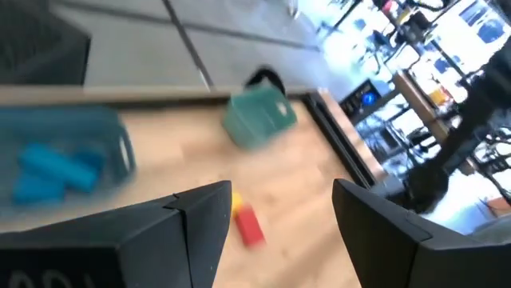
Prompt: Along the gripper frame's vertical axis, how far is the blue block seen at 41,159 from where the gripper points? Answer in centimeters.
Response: It's 5.5 cm down.

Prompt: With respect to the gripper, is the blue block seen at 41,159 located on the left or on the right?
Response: Left, that's it.

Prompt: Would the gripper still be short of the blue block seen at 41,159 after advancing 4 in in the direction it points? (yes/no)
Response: Yes

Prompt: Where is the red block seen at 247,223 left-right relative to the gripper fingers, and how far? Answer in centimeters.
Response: About 2.7 cm left, I think.

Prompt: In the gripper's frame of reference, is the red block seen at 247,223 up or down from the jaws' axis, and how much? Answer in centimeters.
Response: The gripper should go 19.4 cm down.

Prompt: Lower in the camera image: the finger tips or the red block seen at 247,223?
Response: The red block seen at 247,223 is lower in the camera image.

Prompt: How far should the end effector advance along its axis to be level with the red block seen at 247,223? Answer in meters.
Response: About 0.241 m, forward only.

